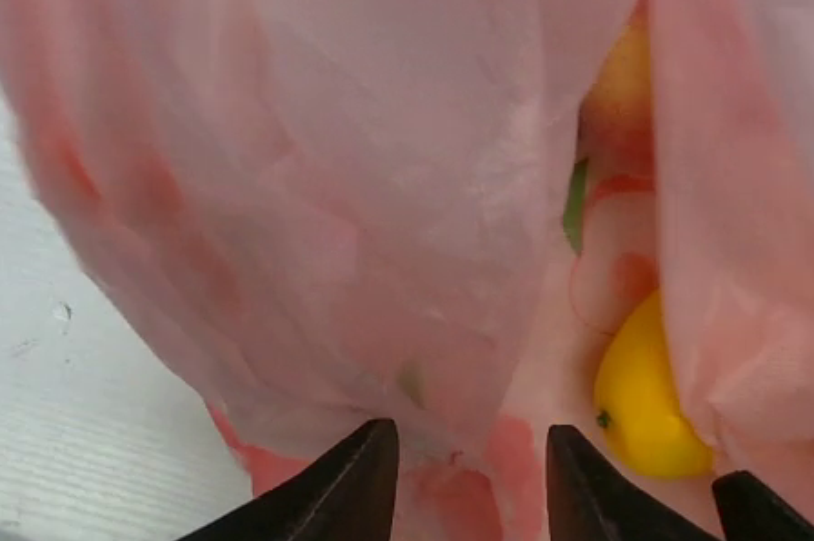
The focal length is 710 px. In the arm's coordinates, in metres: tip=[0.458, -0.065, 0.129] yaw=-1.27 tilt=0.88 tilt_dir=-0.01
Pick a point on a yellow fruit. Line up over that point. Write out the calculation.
Yellow fruit: pixel (649, 396)
Where the gripper would land: (424, 412)
Error right in the image ≈ 0.071 m
Error up in the image ≈ 0.001 m
Image right, in the arm's axes = (cos(yaw), sin(yaw)) = (cos(-1.27), sin(-1.27)) = (0.296, -0.955)
Image up, in the arm's axes = (-sin(yaw), cos(yaw)) = (0.955, 0.296)
Move = error right × image right + error up × image up = 0.071 × (0.296, -0.955) + 0.001 × (0.955, 0.296) = (0.022, -0.068) m
Goal = tip + move = (0.458, -0.065) + (0.022, -0.068) = (0.480, -0.133) m
Distance to move = √(0.022² + (-0.068)²) = 0.071 m
Lined up before moving (within 0.02 m)? 0.071 ≥ 0.02, so no
